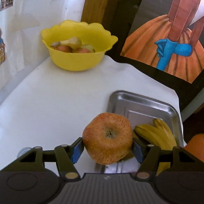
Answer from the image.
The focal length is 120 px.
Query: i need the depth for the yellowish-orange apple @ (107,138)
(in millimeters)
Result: ~125 millimeters
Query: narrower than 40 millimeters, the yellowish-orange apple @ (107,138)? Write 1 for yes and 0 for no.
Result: 0
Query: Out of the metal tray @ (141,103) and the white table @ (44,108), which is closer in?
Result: The white table
